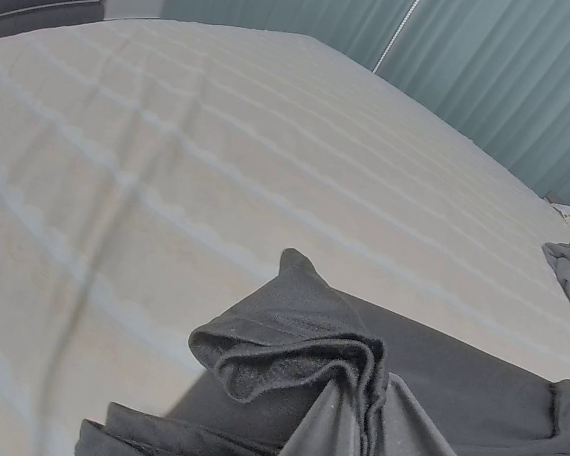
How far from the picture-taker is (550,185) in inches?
44.51

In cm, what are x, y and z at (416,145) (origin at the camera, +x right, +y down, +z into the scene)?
(28.5, -18.9, 55.1)

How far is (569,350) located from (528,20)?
1.54 metres

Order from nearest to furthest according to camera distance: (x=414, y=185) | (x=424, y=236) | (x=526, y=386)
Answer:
1. (x=526, y=386)
2. (x=424, y=236)
3. (x=414, y=185)

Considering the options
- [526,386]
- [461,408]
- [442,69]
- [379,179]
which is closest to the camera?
[461,408]

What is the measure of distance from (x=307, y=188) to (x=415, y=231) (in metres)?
0.14

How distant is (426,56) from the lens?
116.1cm

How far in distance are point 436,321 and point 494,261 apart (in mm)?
208

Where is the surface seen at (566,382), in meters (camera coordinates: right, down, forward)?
(0.278, 0.165, 0.159)

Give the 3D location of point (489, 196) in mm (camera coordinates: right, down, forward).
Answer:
(480, -81, 533)

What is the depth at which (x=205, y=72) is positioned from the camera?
16.01 inches

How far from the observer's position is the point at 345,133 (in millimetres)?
430

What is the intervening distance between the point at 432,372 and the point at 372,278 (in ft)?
0.31

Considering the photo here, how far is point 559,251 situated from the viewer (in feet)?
1.39

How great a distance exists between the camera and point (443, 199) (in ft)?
1.31

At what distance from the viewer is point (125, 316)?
0.491 ft

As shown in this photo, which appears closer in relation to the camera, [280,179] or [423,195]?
[280,179]

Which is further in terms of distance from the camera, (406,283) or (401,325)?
(406,283)

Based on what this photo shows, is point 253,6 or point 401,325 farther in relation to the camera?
point 253,6

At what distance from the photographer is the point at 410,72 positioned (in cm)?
124.6

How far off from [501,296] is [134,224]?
397 mm

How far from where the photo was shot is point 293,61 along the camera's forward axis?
26.11 inches

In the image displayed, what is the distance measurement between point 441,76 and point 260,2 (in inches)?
44.74
